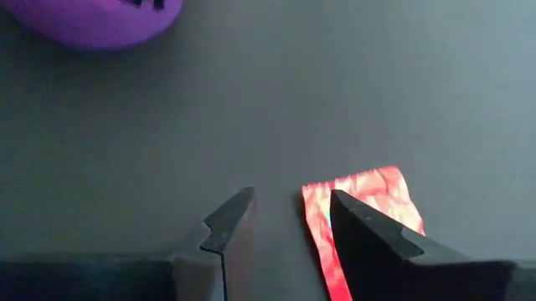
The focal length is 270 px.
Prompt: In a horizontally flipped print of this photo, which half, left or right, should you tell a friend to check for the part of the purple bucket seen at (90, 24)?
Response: right

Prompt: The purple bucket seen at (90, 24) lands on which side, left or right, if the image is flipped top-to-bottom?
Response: left

